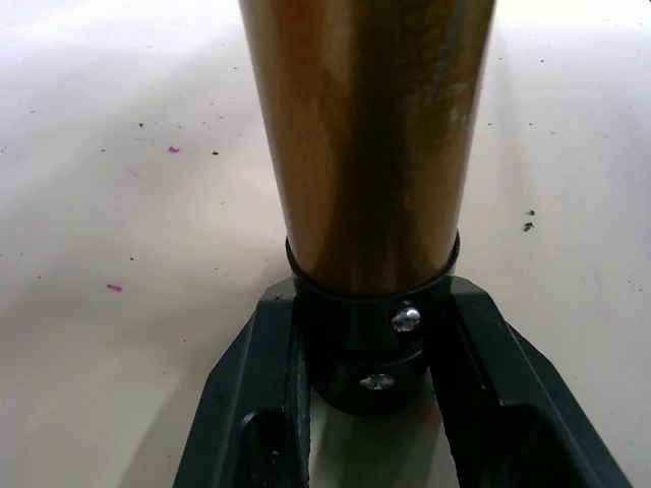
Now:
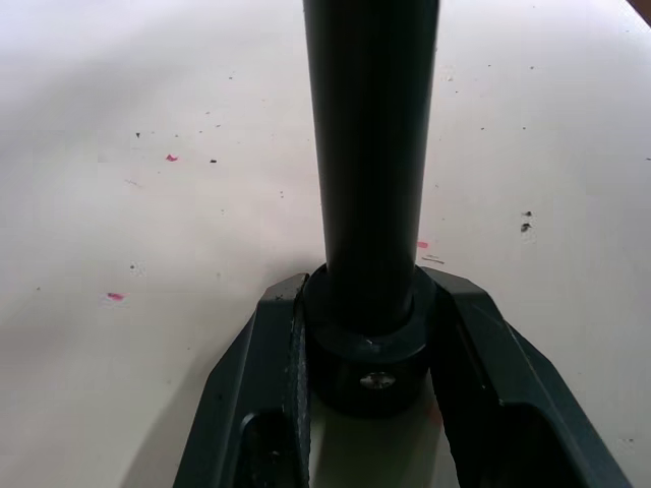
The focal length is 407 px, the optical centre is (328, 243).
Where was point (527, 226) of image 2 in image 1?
[530, 225]
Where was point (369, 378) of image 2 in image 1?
[369, 379]
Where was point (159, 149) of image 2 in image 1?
[161, 140]
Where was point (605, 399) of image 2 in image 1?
[605, 402]
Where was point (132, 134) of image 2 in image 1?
[135, 124]
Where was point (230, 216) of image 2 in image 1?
[231, 209]
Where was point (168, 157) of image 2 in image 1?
[170, 148]
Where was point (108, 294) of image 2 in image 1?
[108, 284]
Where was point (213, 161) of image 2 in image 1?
[215, 153]
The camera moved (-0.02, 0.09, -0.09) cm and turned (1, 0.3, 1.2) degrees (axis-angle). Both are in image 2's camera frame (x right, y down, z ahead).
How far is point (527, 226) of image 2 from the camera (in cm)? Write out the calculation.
Match in image 1: (530, 225)
Lens distortion: small
Without the rotation = (530, 225) rotated by (-1, -0.3, -1.2) degrees = (527, 228)
Disparity in y = 228 - 226 = 2 px, too small to triangulate
Estimated depth ~ 13.8 cm
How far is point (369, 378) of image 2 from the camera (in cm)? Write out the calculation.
Match in image 1: (369, 379)
Lens distortion: small
Without the rotation = (369, 379) rotated by (-1, -0.3, -1.2) degrees = (370, 386)
Disparity in y = 386 - 378 = 8 px, too small to triangulate
Estimated depth ~ 7.4 cm
